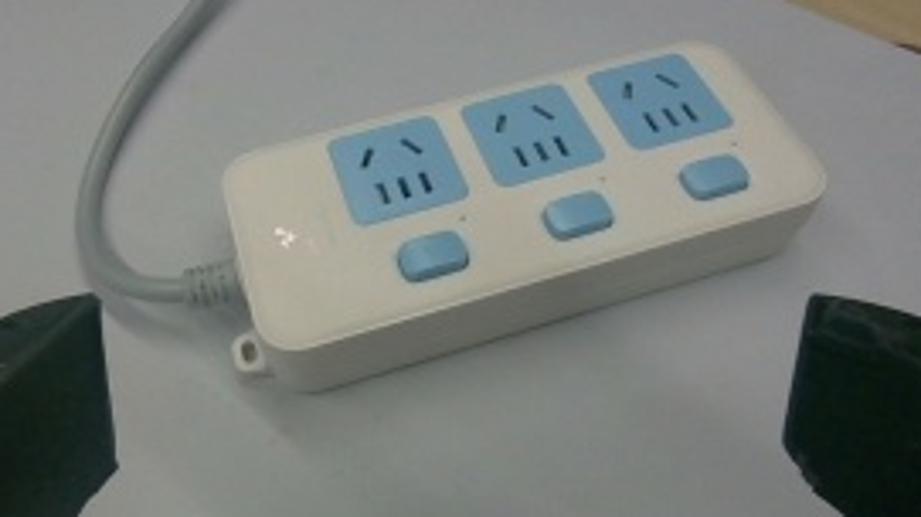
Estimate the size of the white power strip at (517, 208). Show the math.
Actual size ≈ 16.4 cm
Edge pixels: (242, 282), (793, 135)
Size in pixels = √((793 − 242)² + (282 − 135)²) = 570 px
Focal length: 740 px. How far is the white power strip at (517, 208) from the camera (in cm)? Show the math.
Depth = focal length × actual size ÷ size in pixels = 740 × 16.4 ÷ 570 = 21.3 cm
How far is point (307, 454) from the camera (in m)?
0.201
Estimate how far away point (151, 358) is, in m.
0.219
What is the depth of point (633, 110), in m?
0.222
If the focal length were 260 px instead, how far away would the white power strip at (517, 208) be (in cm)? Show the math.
Depth = focal length × actual size ÷ size in pixels = 260 × 16.4 ÷ 570 = 7.5 cm
